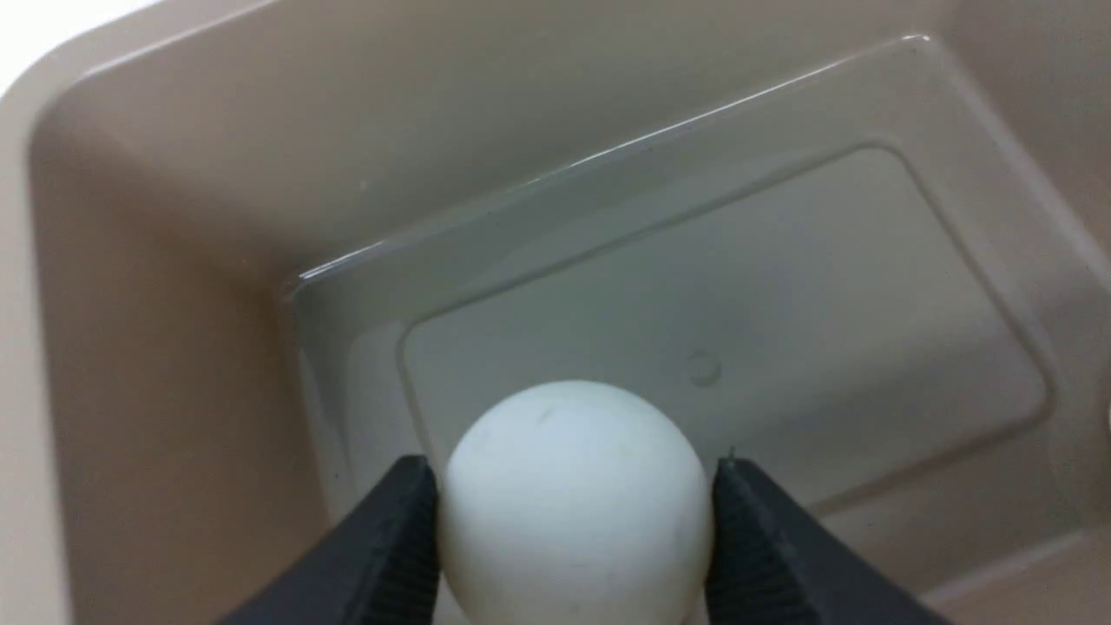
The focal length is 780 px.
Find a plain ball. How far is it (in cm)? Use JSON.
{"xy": [576, 513], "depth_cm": 9.9}
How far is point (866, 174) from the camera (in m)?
0.253
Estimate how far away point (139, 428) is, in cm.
17.7
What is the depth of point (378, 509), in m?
0.097
